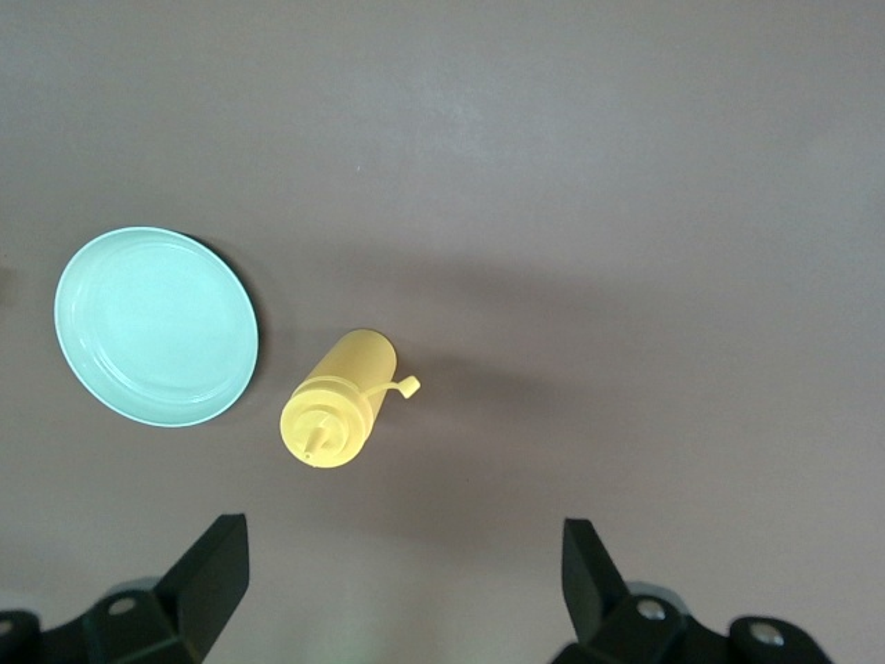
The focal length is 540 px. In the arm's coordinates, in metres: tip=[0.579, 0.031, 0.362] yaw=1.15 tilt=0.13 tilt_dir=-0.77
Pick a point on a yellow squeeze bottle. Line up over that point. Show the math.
Yellow squeeze bottle: at (327, 421)
Going straight down, the gripper lands at: (447, 306)
Gap right in the image ≈ -0.080 m
Gap up in the image ≈ -0.049 m
Image right, in the arm's axes = (cos(yaw), sin(yaw)) = (cos(1.15), sin(1.15)) = (0.408, 0.913)
Image up, in the arm's axes = (-sin(yaw), cos(yaw)) = (-0.913, 0.408)
Move = gap right × image right + gap up × image up = -0.080 × (0.408, 0.913) + (-0.049) × (-0.913, 0.408) = (0.012, -0.093) m
Target = tip + move = (0.579, 0.031) + (0.012, -0.093) = (0.591, -0.062) m
Distance to move = √(0.012² + (-0.093)²) = 0.094 m
Lined up already (within 0.02 m)? 0.094 ≥ 0.02, so no
